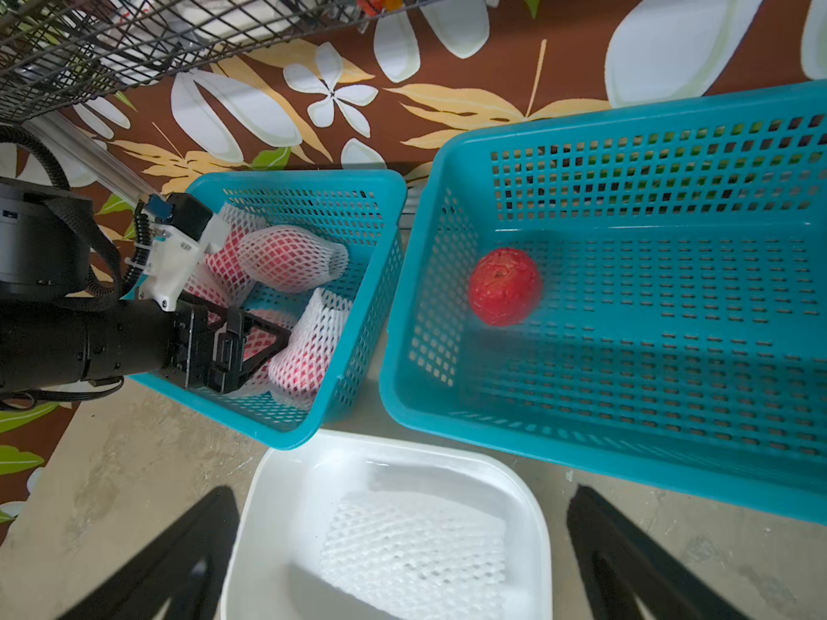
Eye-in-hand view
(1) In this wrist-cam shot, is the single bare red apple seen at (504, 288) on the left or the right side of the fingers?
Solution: right
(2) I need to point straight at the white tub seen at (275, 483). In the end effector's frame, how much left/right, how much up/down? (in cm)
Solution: left by 11.8 cm, down by 19.3 cm
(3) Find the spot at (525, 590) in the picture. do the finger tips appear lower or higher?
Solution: higher
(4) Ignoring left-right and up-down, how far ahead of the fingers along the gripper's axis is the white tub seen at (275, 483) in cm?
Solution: 15.9 cm
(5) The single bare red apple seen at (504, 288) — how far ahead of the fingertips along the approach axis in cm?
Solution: 21.7 cm
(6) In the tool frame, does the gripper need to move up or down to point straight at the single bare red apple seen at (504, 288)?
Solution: down
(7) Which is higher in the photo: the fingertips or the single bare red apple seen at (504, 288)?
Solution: the single bare red apple seen at (504, 288)
